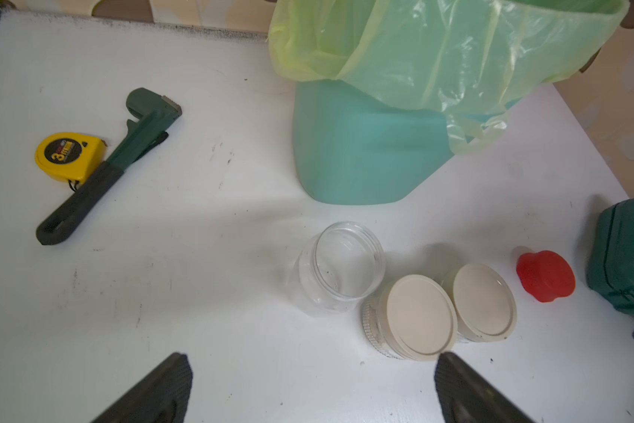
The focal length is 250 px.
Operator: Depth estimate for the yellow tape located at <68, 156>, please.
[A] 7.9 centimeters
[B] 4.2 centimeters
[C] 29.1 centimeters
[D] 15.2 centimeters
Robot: C
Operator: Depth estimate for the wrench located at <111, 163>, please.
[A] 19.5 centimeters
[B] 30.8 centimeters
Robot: B
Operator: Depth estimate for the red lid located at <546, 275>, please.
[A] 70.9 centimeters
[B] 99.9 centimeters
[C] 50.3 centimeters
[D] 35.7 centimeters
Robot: D
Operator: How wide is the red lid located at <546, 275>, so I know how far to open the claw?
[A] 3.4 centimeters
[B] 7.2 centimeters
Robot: B
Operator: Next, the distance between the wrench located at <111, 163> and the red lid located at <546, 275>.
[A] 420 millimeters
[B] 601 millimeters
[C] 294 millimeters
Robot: B
